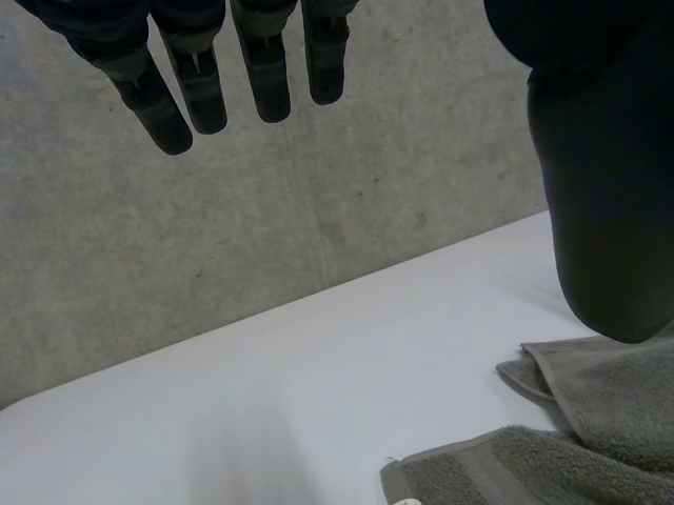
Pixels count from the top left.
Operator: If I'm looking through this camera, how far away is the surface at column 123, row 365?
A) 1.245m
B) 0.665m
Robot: B)
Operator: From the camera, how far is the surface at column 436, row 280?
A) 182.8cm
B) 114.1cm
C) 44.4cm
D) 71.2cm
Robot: D)
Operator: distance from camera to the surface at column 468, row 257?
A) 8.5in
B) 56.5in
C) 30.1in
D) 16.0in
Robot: C)
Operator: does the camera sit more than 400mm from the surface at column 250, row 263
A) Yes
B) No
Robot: A)
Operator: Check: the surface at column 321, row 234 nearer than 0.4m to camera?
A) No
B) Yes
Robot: A)
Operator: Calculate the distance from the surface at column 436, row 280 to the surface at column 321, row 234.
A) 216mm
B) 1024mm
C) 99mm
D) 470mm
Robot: A)
